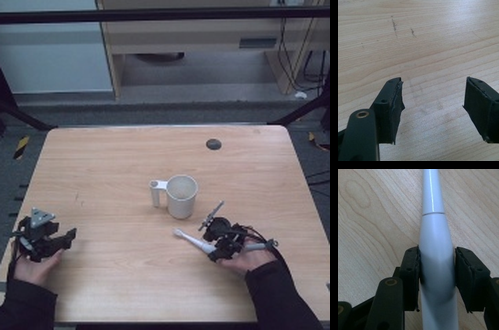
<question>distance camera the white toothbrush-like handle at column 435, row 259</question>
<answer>86 mm</answer>
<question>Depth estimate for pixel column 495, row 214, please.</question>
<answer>109 mm</answer>
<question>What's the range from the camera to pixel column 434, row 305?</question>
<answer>87 mm</answer>
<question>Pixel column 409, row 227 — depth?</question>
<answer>112 mm</answer>
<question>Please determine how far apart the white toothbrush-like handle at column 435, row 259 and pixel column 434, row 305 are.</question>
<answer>28 mm</answer>
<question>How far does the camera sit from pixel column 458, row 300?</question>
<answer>110 mm</answer>
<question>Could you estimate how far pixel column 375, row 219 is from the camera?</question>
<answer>113 mm</answer>
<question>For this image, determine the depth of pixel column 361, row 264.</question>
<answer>115 mm</answer>
